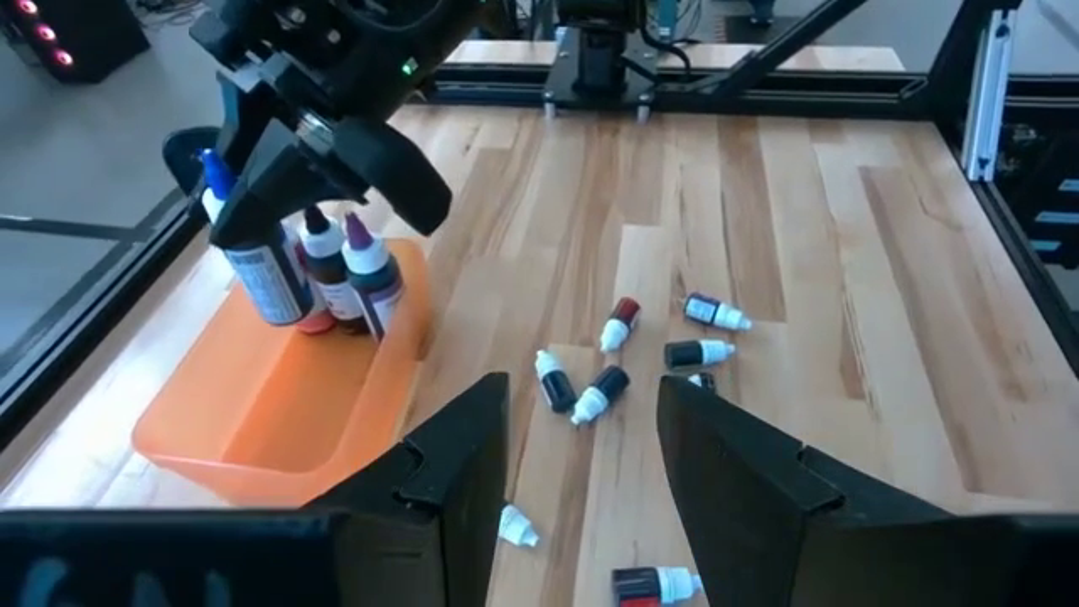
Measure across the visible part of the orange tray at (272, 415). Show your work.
Real size ≈ 15.3 cm
Edge pixels: (222, 309), (395, 432)
Apparent size = √((395 − 222)² + (432 − 309)²) = 212 px
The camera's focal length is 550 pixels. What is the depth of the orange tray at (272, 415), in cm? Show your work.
Distance = focal length × real size ÷ apparent size = 550 × 15.3 ÷ 212 = 39.7 cm
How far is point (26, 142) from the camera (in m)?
2.372
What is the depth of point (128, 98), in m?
2.599
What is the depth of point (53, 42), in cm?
258.3
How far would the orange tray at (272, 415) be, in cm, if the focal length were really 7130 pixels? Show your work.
Distance = focal length × real size ÷ apparent size = 7130 × 15.3 ÷ 212 = 514.6 cm
